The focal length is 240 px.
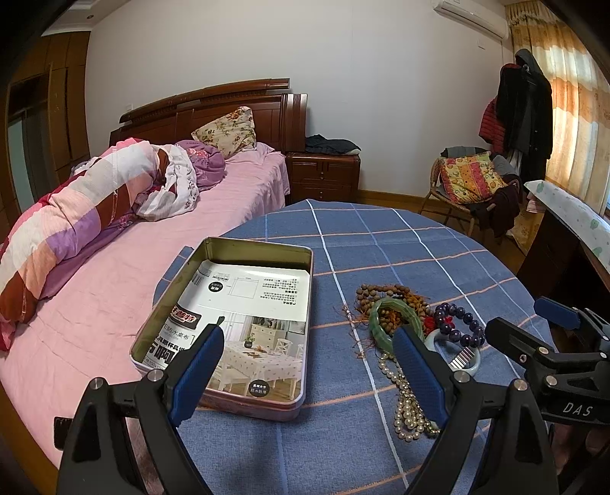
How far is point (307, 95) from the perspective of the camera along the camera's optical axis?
145.4cm

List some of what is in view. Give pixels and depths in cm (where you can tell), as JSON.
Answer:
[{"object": "green bangle", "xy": [394, 320]}, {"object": "dark desk", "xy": [564, 248]}, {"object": "nightstand", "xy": [324, 175], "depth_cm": 160.4}, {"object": "chair", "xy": [436, 175], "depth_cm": 128.3}, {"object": "bed", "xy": [114, 266], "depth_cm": 53.2}, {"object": "tin", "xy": [228, 324], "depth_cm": 24.0}]

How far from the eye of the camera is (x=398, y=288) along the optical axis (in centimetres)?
26.5

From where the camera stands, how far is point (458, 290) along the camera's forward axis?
29.7 centimetres

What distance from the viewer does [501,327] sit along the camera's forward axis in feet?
0.332

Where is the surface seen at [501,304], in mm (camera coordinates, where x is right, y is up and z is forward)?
(295, -63, 263)

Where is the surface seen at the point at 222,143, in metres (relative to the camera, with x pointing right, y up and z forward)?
(-0.571, 0.811, 1.371)

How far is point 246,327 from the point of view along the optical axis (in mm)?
240

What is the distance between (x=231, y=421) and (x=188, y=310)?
138mm

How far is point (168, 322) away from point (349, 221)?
34.8 cm

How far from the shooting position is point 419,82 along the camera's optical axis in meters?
1.380

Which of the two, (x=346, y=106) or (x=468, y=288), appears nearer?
(x=468, y=288)

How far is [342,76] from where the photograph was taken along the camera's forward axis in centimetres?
144.2

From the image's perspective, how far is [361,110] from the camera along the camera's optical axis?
1613mm

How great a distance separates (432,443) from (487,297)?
240 mm

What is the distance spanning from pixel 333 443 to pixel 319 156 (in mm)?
1677

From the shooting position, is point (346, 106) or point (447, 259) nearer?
point (447, 259)

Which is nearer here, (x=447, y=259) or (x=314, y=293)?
(x=314, y=293)
